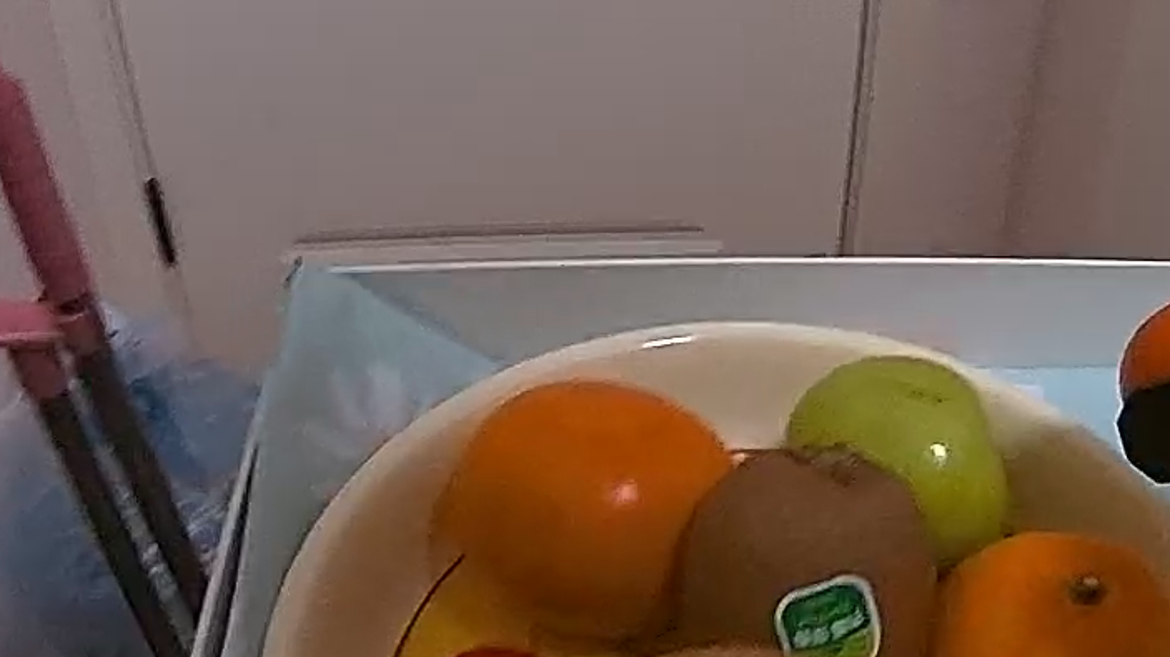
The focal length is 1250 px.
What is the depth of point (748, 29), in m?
1.18
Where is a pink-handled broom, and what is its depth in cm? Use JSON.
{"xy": [27, 202], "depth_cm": 41.4}
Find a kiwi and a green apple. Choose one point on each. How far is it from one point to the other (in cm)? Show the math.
Kiwi: at (809, 559), depth: about 21.7 cm
Green apple: at (909, 443), depth: about 25.1 cm
Difference in the image plane: about 3.5 cm
Depth difference = 25.1 - 21.7 = 3.4 cm
Straight-line distance = sqrt(difference in the image plane^2 + depth difference^2) = sqrt(3.5^2 + 3.4^2) = 4.9 cm
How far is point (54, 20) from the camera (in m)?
1.16
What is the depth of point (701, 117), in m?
1.25
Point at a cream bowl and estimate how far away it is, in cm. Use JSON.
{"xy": [327, 584], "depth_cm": 25.2}
